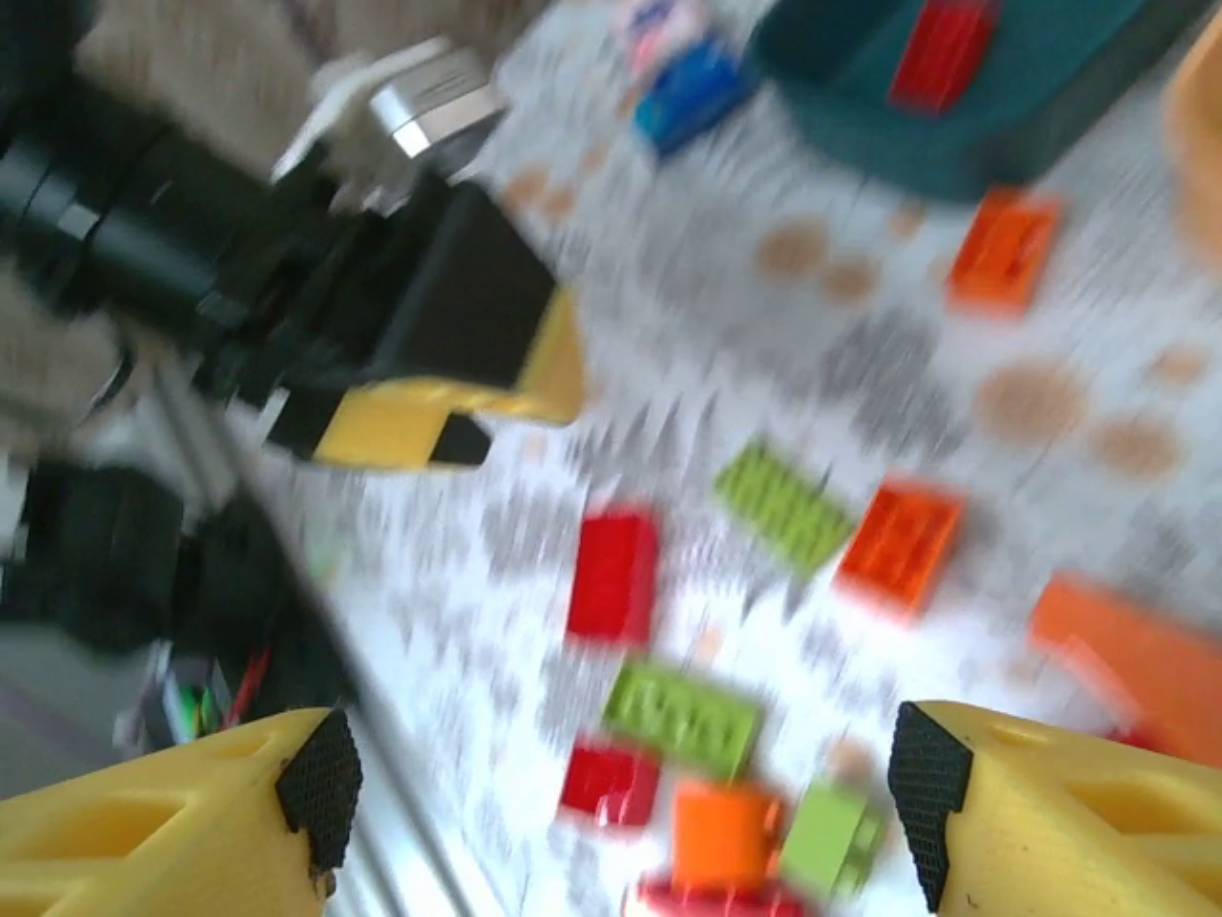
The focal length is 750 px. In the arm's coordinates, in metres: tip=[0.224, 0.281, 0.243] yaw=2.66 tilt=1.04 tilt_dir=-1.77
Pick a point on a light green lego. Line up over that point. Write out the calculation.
Light green lego: pixel (833, 839)
Spot straight below the gripper: (876, 836)
Error right in the image ≈ -0.013 m
Error up in the image ≈ 0.000 m
Image right, in the arm's axes = (cos(yaw), sin(yaw)) = (cos(2.66), sin(2.66)) = (-0.886, 0.463)
Image up, in the arm's axes = (-sin(yaw), cos(yaw)) = (-0.463, -0.886)
Move = error right * image right + error up * image up = -0.013 * (-0.886, 0.463) + 0.000 * (-0.463, -0.886) = (0.012, -0.006) m
Goal = tip + move = (0.224, 0.281) + (0.012, -0.006) = (0.236, 0.275) m
Length of the move = sqrt(0.012^2 + (-0.006)^2) = 0.013 m
Lined up before moving (within 0.02 m)? 0.013 < 0.02, so yes
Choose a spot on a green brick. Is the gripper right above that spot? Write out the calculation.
Green brick: pixel (701, 726)
Spot straight below the gripper: (876, 836)
Error right in the image ≈ -0.063 m
Error up in the image ≈ 0.045 m
Image right, in the arm's axes = (cos(yaw), sin(yaw)) = (cos(2.66), sin(2.66)) = (-0.886, 0.463)
Image up, in the arm's axes = (-sin(yaw), cos(yaw)) = (-0.463, -0.886)
Move = error right * image right + error up * image up = -0.063 * (-0.886, 0.463) + 0.045 * (-0.463, -0.886) = (0.035, -0.069) m
Goal = tip + move = (0.224, 0.281) + (0.035, -0.069) = (0.259, 0.212) m
Length of the move = sqrt(0.035^2 + (-0.069)^2) = 0.077 m
Lined up (within 0.02 m)? 0.077 >= 0.02, so no
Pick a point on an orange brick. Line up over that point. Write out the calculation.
Orange brick: pixel (1007, 247)
Spot straight below the gripper: (876, 836)
Error right in the image ≈ 0.098 m
Error up in the image ≈ 0.222 m
Image right, in the arm's axes = (cos(yaw), sin(yaw)) = (cos(2.66), sin(2.66)) = (-0.886, 0.463)
Image up, in the arm's axes = (-sin(yaw), cos(yaw)) = (-0.463, -0.886)
Move = error right * image right + error up * image up = 0.098 * (-0.886, 0.463) + 0.222 * (-0.463, -0.886) = (-0.190, -0.151) m
Goal = tip + move = (0.224, 0.281) + (-0.190, -0.151) = (0.034, 0.130) m
Length of the move = sqrt((-0.190)^2 + (-0.151)^2) = 0.243 m
Lined up before moving (within 0.02 m)? 0.243 >= 0.02, so no
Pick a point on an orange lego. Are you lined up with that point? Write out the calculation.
Orange lego: pixel (902, 545)
Spot straight below the gripper: (876, 836)
Error right in the image ≈ 0.028 m
Error up in the image ≈ 0.099 m
Image right, in the arm's axes = (cos(yaw), sin(yaw)) = (cos(2.66), sin(2.66)) = (-0.886, 0.463)
Image up, in the arm's axes = (-sin(yaw), cos(yaw)) = (-0.463, -0.886)
Move = error right * image right + error up * image up = 0.028 * (-0.886, 0.463) + 0.099 * (-0.463, -0.886) = (-0.071, -0.075) m
Goal = tip + move = (0.224, 0.281) + (-0.071, -0.075) = (0.153, 0.206) m
Length of the move = sqrt((-0.071)^2 + (-0.075)^2) = 0.103 m
Lined up (within 0.02 m)? 0.103 >= 0.02, so no
